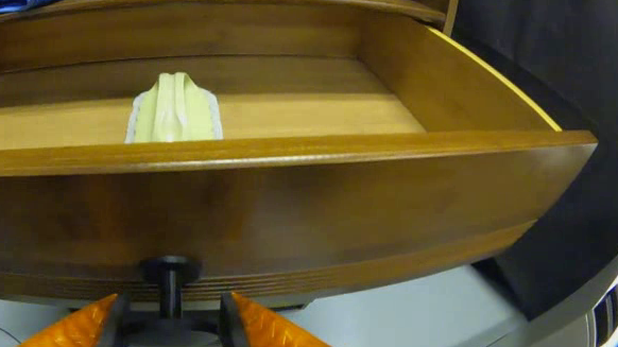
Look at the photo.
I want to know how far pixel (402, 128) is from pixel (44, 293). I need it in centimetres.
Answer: Roughly 33.0 cm.
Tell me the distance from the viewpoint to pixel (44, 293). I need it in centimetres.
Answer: Roughly 11.6 cm.
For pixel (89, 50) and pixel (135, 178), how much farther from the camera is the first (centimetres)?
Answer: Roughly 23.9 cm.
